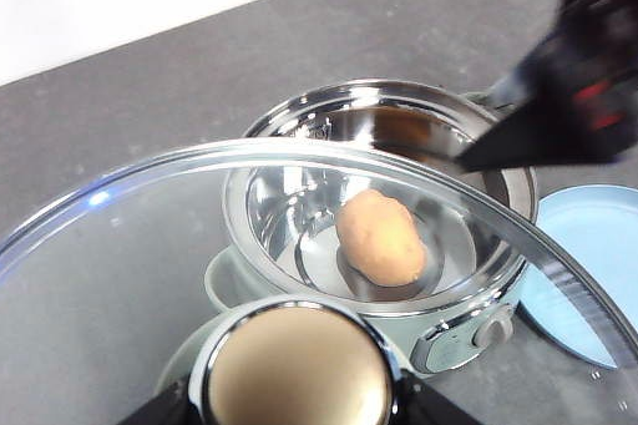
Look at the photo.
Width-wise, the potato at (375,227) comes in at 2.4 in.
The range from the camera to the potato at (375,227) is 17.8 in.
